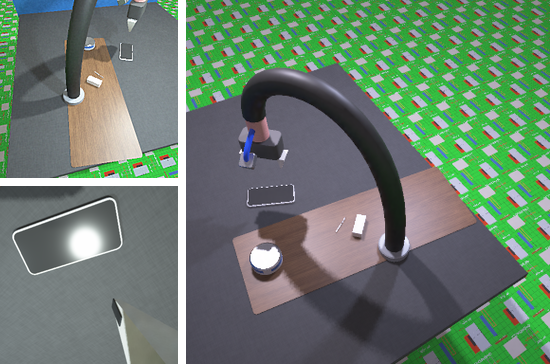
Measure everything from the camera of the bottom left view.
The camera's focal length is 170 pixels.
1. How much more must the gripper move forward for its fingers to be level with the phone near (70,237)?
about 14.7 cm
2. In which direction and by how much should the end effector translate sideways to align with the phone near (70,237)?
1.6 cm to the right
